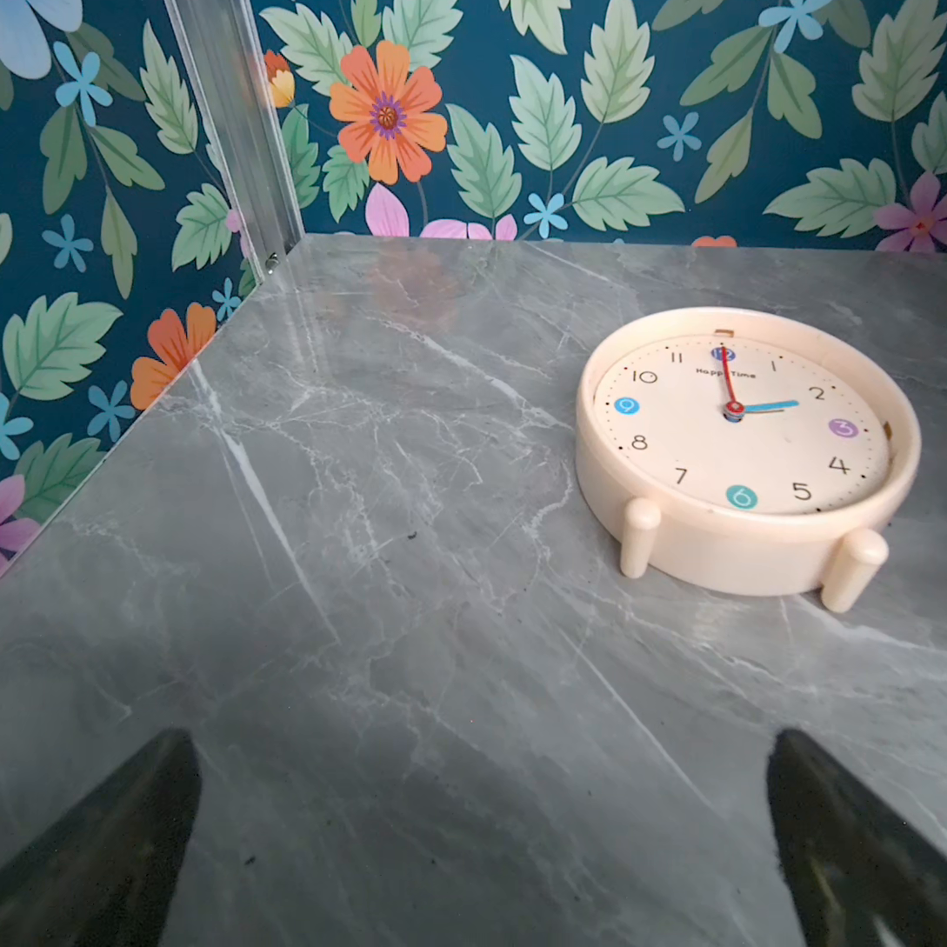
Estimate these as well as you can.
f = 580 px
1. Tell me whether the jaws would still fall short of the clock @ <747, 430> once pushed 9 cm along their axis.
Yep
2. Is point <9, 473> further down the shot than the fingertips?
Nope
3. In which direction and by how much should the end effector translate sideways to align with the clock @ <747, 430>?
Right by 0.098 m
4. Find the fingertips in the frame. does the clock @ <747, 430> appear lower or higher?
Higher
